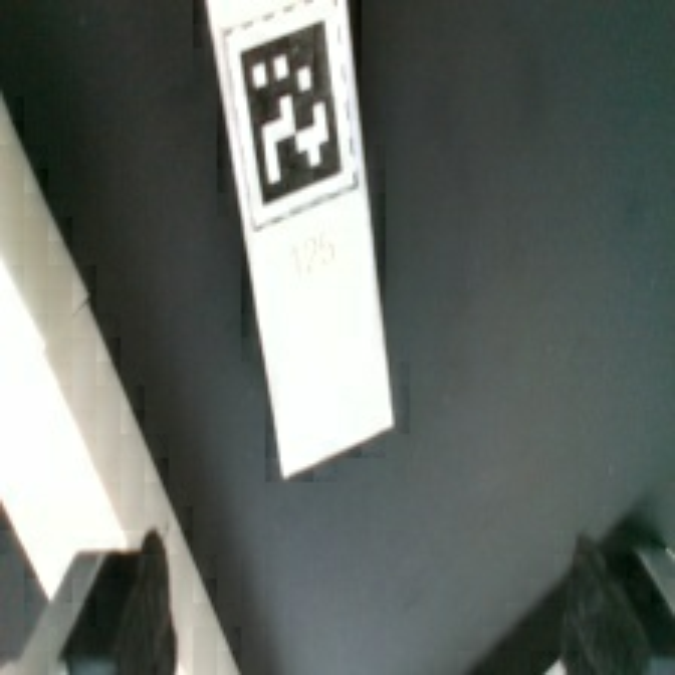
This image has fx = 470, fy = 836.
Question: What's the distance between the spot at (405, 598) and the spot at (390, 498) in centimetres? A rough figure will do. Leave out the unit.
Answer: 2

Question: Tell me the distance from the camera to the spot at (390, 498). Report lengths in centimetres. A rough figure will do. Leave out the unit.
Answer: 16

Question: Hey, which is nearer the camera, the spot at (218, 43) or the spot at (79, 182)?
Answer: spot at (218, 43)

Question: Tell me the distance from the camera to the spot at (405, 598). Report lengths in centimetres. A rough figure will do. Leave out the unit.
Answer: 17

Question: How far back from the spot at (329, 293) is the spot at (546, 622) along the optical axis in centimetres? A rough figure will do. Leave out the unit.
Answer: 6

